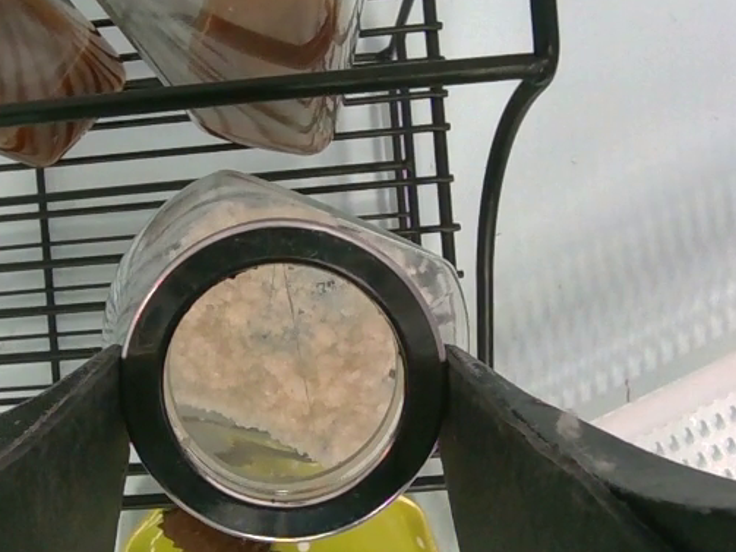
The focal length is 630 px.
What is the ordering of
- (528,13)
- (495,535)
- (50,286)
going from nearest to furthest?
(495,535) < (50,286) < (528,13)

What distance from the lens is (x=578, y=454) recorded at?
0.09 m

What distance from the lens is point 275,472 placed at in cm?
13.1

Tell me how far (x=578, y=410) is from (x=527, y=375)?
36 mm

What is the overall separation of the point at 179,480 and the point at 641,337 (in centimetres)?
33.1

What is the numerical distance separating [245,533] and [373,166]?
0.27 metres

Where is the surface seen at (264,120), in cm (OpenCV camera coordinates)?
(-3.4, -4.9, 19.9)

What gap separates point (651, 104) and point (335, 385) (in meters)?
0.33

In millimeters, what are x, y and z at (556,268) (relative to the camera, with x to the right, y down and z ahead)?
(109, -4, 387)

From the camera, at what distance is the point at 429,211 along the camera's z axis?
0.38 meters

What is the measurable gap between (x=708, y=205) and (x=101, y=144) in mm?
361

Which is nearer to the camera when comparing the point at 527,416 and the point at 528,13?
the point at 527,416

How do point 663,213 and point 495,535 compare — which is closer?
point 495,535

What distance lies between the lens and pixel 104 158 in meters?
0.36

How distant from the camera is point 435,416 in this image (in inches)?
5.20

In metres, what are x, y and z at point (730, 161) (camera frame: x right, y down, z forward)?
(0.210, -0.066, 0.395)

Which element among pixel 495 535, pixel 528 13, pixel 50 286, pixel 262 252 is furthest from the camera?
pixel 528 13

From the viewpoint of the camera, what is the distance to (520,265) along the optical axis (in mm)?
385

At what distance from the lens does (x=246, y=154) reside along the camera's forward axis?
36.9 centimetres

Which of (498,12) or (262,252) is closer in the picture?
(262,252)

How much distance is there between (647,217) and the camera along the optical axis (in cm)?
39.1

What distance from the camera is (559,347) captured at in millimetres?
388

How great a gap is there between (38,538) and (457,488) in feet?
0.24
